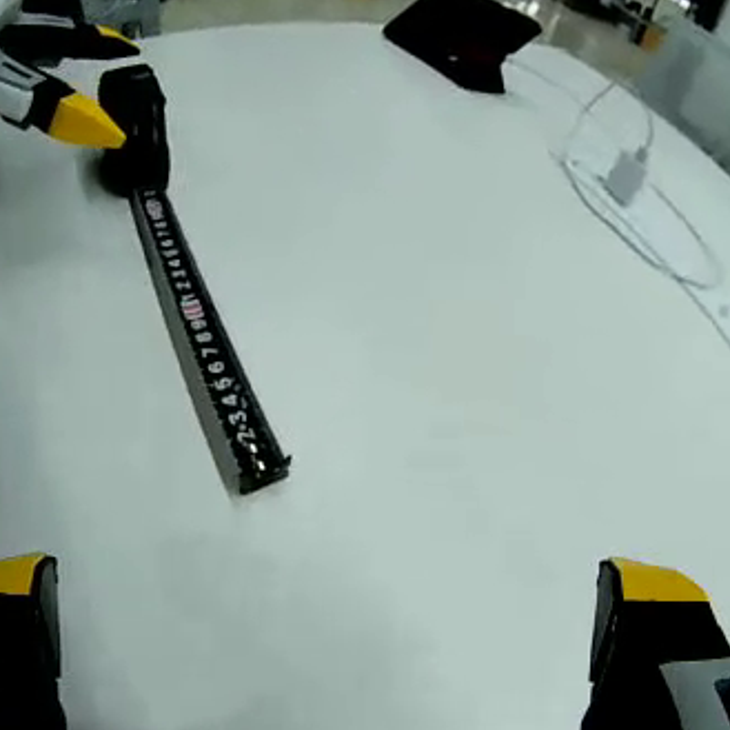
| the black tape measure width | 0.028 m |
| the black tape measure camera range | 0.199 m |
